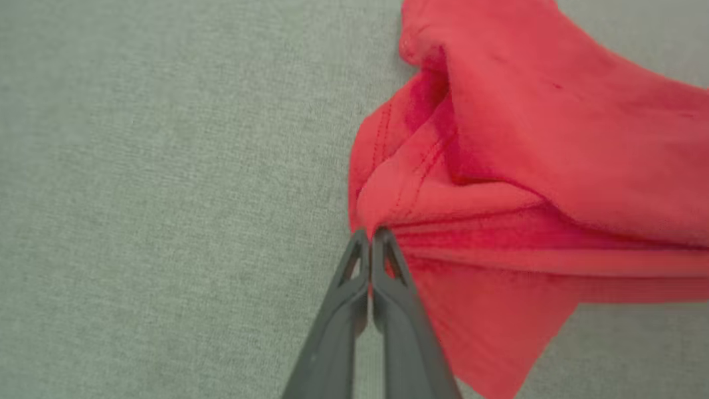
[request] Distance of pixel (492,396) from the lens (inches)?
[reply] Looks like 5.7 inches.
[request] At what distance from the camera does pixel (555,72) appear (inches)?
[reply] Looks like 7.4 inches.
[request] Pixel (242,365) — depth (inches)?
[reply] Depth: 5.8 inches.
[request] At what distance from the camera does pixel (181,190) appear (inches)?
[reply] It's roughly 6.6 inches from the lens.
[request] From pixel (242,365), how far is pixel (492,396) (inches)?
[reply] I'd say 4.7 inches.
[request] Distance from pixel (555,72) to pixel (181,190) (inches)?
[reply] The distance is about 8.6 inches.
